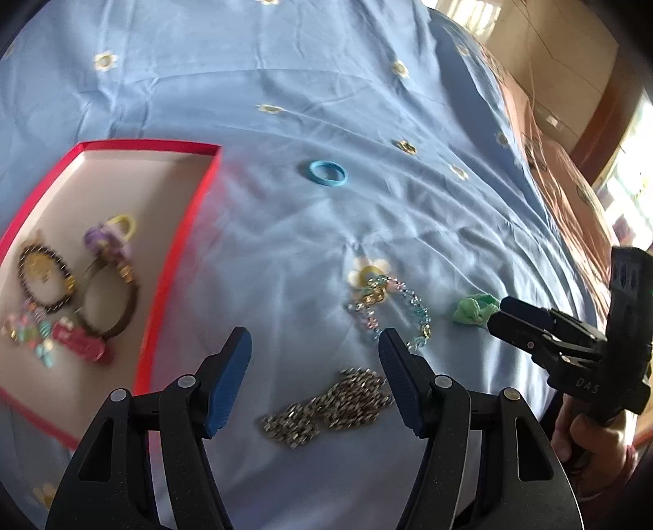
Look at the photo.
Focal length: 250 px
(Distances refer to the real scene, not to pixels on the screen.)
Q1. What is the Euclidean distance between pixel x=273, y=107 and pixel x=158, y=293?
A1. 34.0 cm

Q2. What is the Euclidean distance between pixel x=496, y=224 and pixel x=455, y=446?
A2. 36.6 cm

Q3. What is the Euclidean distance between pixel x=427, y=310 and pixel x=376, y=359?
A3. 6.6 cm

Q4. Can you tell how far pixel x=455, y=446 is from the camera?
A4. 4.4 cm

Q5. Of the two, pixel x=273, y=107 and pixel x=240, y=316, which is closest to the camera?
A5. Pixel x=240, y=316

